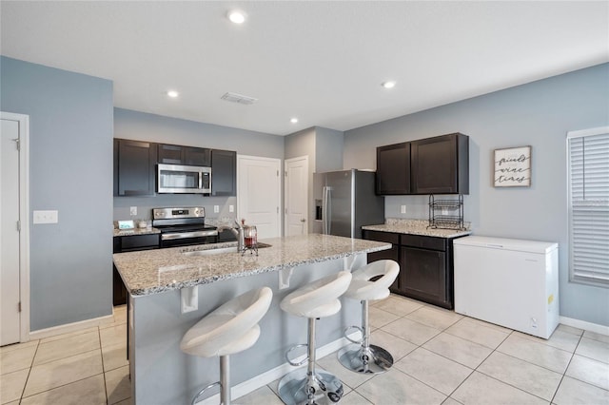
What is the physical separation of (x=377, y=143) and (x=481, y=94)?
163 centimetres

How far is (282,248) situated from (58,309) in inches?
95.2

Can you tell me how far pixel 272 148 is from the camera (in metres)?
5.53

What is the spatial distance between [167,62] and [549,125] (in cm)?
396

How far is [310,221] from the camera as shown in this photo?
509 centimetres

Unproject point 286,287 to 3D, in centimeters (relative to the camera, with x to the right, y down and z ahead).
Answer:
(-13, 65, 217)

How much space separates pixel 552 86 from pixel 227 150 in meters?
4.26

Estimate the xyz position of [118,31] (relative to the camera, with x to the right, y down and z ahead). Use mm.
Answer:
(-1428, -1311, 2184)

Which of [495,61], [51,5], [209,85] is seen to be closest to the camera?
[51,5]

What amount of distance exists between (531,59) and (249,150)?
4.06m

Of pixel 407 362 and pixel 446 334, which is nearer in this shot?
pixel 407 362

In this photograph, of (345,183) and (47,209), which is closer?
(47,209)

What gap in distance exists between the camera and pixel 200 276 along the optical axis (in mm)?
1478

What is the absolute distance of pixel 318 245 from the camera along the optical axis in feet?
7.86

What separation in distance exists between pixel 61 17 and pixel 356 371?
3377 millimetres

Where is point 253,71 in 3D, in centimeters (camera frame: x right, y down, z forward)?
(-51, -131, 286)

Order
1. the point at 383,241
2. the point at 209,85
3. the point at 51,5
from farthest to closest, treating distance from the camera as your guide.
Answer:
the point at 383,241, the point at 209,85, the point at 51,5

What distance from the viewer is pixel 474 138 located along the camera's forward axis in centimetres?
362

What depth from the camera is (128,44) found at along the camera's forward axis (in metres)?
2.35

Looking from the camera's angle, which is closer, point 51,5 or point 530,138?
point 51,5

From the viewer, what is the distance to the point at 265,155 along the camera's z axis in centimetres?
544

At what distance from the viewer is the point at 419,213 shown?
4215mm

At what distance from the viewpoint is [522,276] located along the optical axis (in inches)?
110
